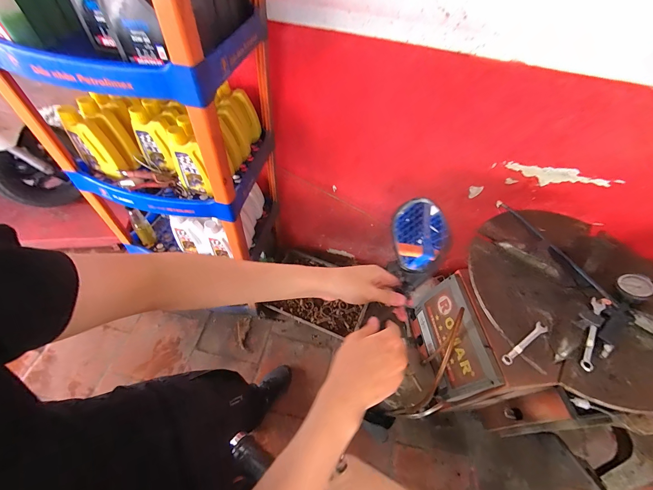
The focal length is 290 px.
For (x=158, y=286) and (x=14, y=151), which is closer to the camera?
(x=158, y=286)

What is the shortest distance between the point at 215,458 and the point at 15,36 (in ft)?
2.97

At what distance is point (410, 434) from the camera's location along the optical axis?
1.14m

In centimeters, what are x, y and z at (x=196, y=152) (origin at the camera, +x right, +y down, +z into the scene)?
(-34.8, -24.8, 77.5)

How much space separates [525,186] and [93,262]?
47.74 inches

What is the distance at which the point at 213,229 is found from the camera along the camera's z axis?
3.408ft

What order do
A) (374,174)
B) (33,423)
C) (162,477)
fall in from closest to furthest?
(33,423) < (162,477) < (374,174)

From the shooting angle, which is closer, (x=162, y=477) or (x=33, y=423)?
(x=33, y=423)

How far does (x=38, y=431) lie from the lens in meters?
0.43

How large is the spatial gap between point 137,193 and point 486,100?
1.06 m

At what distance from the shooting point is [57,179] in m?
1.50

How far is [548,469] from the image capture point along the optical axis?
1099mm

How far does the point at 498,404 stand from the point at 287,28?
1.41 meters

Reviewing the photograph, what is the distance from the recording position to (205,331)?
4.416 ft

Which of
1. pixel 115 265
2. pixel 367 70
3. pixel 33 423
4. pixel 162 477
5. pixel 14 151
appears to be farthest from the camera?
pixel 14 151

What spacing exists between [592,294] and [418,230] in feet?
1.46

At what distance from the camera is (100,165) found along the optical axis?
854 mm

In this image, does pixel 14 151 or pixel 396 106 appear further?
pixel 14 151

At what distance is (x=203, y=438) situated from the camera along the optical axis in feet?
1.79

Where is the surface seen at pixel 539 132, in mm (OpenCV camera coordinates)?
(647, -341, 876)

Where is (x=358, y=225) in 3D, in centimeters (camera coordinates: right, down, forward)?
(15.3, -9.1, 138.5)

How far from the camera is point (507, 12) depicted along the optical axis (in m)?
0.69

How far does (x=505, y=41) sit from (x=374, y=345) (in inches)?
33.18
